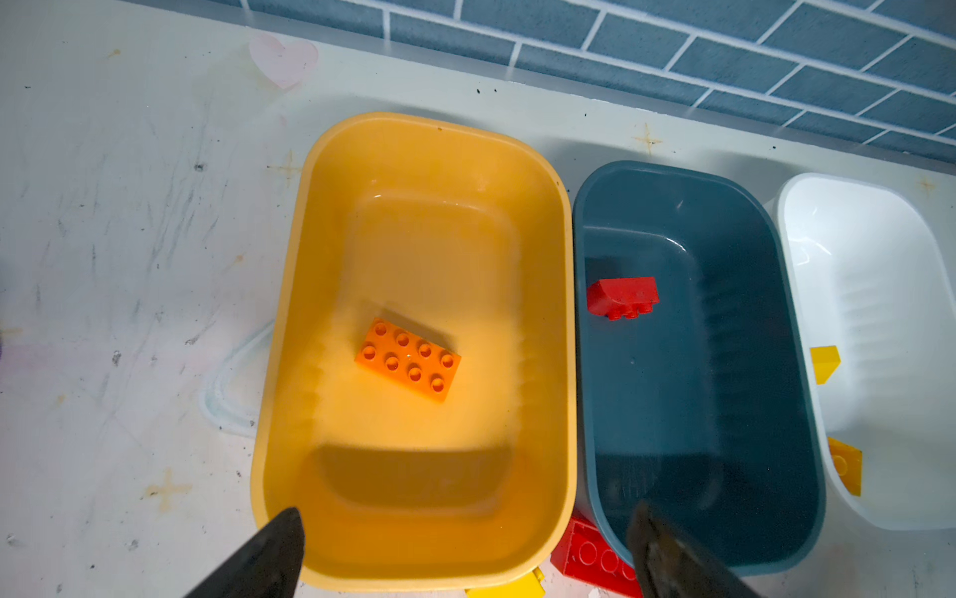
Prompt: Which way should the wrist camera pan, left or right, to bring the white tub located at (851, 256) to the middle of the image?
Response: right

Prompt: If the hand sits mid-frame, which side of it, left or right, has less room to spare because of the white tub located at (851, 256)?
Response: right

